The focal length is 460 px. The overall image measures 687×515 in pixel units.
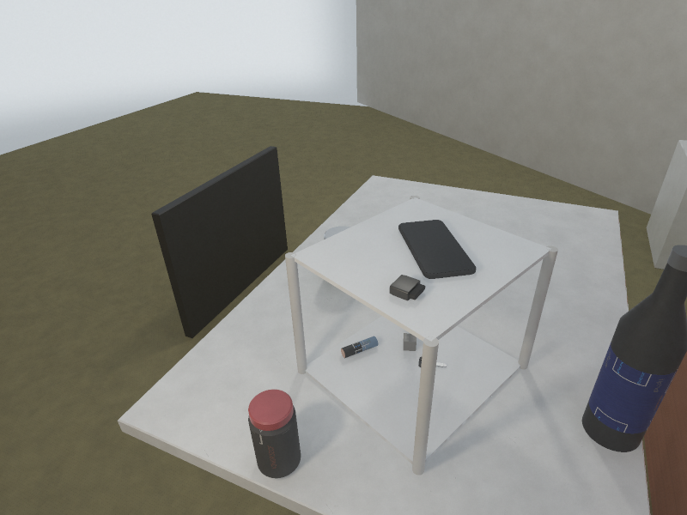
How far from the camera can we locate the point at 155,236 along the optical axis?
108.38 inches

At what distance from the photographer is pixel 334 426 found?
67.7 cm

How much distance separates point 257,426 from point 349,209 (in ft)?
2.714

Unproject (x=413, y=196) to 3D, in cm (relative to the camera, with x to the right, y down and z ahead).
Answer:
(12.4, -10.7, 80.8)

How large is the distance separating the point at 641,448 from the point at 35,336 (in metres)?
2.237

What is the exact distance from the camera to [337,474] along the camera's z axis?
0.612 metres

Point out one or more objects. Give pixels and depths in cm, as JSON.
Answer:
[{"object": "bottle", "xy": [641, 362], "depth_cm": 55.0}, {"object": "phone", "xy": [435, 250], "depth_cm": 63.7}, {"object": "battery", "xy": [359, 347], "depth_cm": 78.6}, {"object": "jar", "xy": [274, 433], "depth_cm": 55.8}]

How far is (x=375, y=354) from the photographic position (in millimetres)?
793

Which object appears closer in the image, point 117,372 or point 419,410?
point 419,410

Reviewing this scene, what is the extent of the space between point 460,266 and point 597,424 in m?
0.297

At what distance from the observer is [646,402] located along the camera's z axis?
0.575 m

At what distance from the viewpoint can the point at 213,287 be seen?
79.55 inches

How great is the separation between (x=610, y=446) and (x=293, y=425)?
0.439m

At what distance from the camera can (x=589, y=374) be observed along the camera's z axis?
749 millimetres

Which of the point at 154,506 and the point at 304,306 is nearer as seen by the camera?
the point at 304,306

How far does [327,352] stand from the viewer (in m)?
0.800

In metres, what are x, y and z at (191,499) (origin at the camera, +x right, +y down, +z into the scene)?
(-0.452, 0.724, 1.359)

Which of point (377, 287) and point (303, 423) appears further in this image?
point (303, 423)
